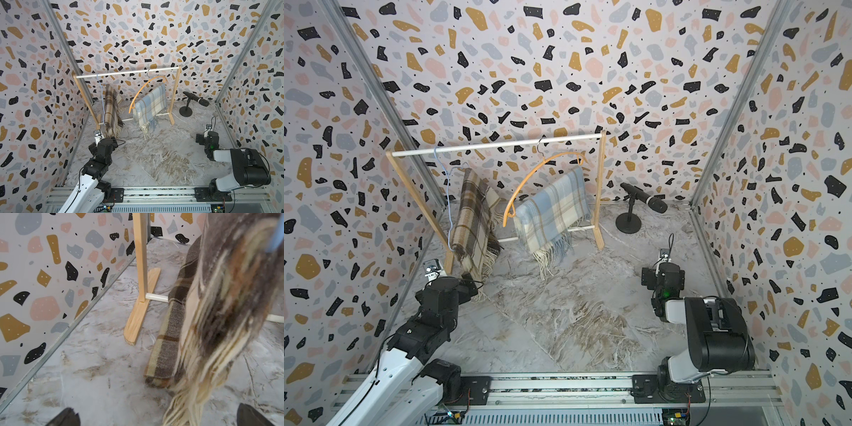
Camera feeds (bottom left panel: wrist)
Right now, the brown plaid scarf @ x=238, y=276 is 3 inches from the gripper tips.
